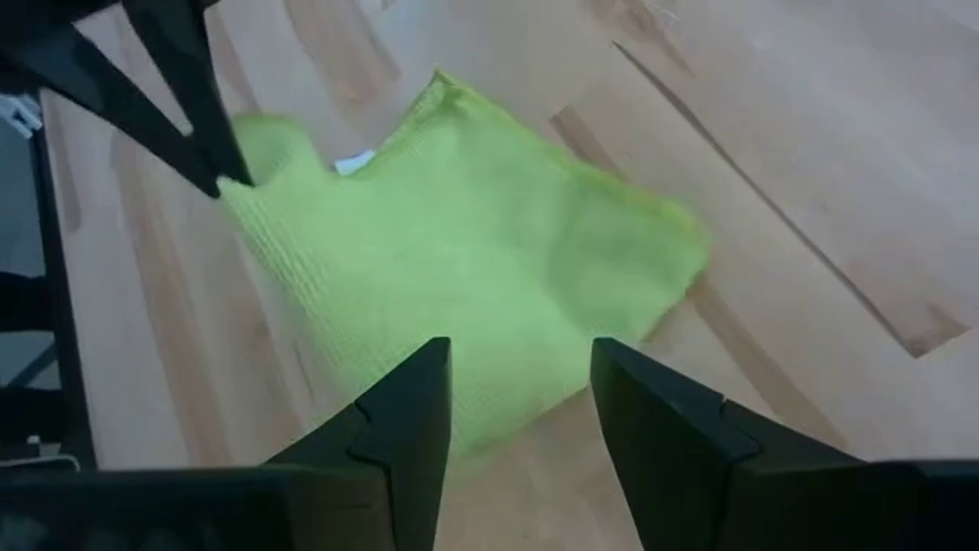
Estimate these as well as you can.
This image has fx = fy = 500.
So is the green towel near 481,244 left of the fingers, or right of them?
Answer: left
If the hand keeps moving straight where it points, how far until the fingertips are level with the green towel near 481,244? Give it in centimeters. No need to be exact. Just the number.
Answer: 11
